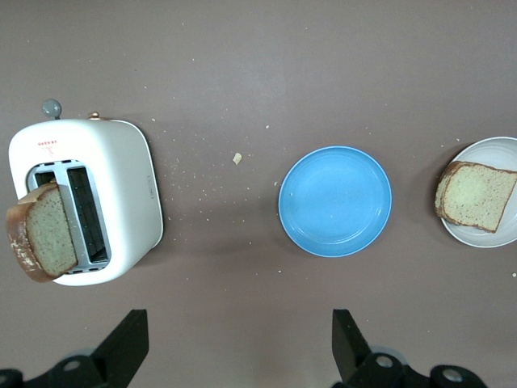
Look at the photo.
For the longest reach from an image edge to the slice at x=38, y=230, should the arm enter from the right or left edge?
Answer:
right
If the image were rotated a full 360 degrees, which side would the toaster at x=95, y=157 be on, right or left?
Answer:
left
